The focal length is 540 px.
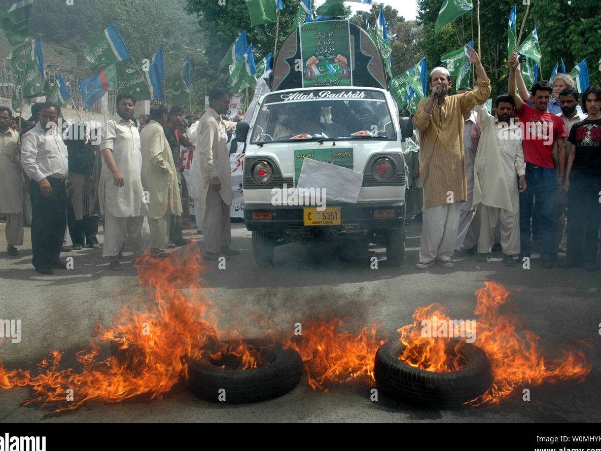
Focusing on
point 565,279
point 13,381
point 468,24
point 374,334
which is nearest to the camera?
point 13,381

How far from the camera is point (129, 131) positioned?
682 centimetres

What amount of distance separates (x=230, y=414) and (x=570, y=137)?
5298mm

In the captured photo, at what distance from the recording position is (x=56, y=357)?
3760 mm

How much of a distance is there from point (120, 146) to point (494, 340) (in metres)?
5.04

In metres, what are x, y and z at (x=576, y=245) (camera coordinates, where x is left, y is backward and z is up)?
(-3.20, -6.31, -0.23)

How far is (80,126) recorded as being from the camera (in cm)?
823

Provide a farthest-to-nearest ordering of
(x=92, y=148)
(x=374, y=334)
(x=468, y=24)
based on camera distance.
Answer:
(x=468, y=24)
(x=92, y=148)
(x=374, y=334)

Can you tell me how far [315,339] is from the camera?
144 inches

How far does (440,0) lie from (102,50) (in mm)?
19854

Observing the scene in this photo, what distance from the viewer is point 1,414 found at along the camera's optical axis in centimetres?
295

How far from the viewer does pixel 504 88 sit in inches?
974

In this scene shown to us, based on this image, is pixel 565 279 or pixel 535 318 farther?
pixel 565 279

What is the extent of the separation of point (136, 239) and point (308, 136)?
2.62 metres

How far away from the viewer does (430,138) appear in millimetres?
6368

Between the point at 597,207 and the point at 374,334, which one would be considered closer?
the point at 374,334

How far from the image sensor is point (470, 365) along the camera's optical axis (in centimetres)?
312

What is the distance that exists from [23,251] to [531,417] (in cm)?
780

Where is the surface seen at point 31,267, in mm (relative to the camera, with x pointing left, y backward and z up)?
(3489, -7029, -545)

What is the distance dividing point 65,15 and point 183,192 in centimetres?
351

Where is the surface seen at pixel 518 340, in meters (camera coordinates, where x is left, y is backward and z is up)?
(-1.52, -3.79, -0.80)

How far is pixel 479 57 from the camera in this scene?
6.03 metres

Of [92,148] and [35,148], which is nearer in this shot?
[35,148]
